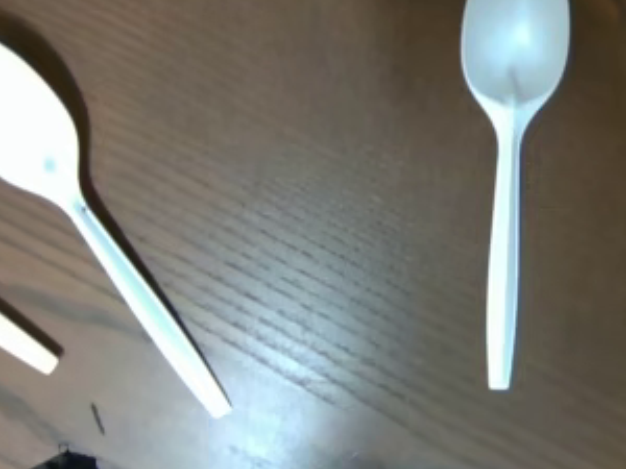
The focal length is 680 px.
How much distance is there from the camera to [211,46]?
25.5 centimetres

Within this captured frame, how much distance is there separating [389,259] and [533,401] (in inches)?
3.25

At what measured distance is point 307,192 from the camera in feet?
0.852

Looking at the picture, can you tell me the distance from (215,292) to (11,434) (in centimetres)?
10.7

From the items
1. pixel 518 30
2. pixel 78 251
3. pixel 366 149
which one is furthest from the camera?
pixel 78 251

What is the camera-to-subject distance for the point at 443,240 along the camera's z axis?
0.256m

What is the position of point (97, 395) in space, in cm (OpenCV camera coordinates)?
(-8.5, 6.5, 28.7)

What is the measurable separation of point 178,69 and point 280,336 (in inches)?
4.23

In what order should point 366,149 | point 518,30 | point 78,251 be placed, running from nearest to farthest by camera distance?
point 518,30 → point 366,149 → point 78,251

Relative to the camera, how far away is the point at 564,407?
0.261 m

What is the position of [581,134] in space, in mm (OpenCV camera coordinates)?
(100, -37, 242)

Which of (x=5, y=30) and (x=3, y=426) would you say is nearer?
(x=5, y=30)

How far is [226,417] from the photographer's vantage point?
281 millimetres

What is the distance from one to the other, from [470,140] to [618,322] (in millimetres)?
93

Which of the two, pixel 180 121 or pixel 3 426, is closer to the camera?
pixel 180 121

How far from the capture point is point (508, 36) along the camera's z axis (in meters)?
0.231

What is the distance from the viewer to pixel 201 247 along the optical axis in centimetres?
26.9

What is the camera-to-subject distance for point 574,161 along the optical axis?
0.800 ft

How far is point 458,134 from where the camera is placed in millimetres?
248

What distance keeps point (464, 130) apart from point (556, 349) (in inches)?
3.69

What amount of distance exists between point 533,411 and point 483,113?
121 mm

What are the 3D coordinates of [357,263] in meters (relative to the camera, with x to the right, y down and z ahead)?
(0.018, 0.011, 0.262)

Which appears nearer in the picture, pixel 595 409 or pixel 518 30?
pixel 518 30
